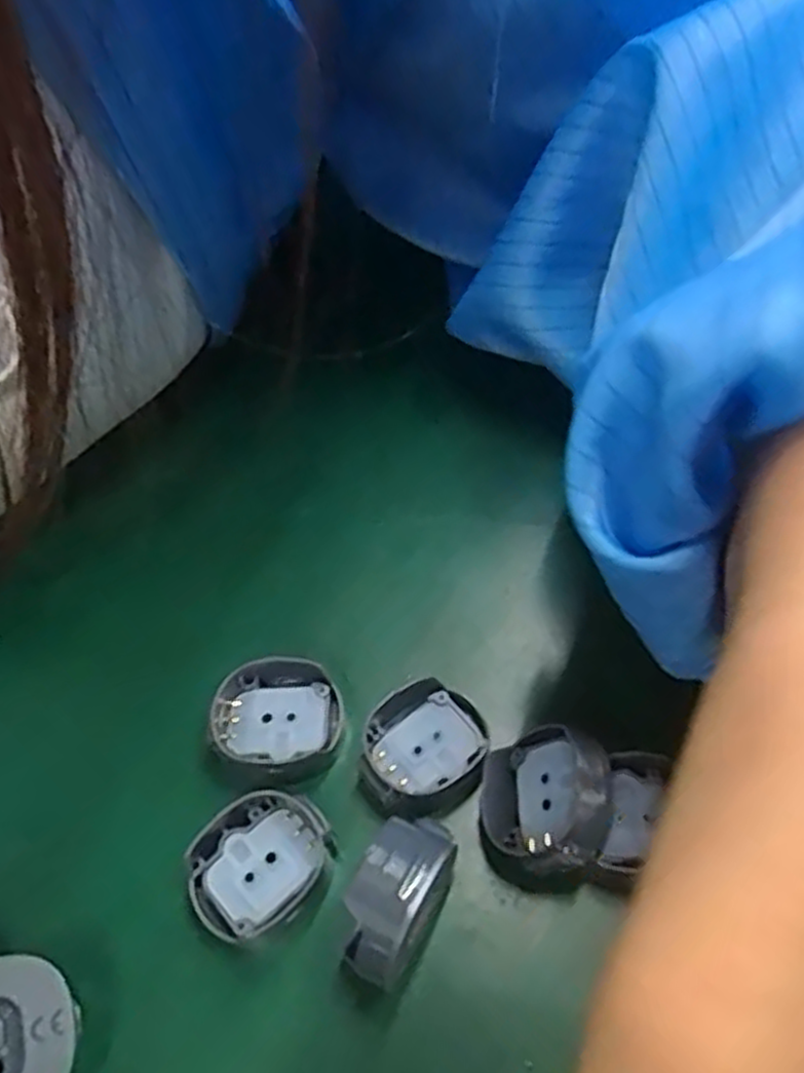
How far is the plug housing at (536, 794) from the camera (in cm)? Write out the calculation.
Edge pixels: (545, 726), (545, 880)
Actual size ~ 3.3 cm
Size in the image = 880 - 726 = 154 px
Focal length ~ 780 px
Distance from the camera = focal length * actual size / size in the image = 780 * 3.3 / 154 = 16.7 cm
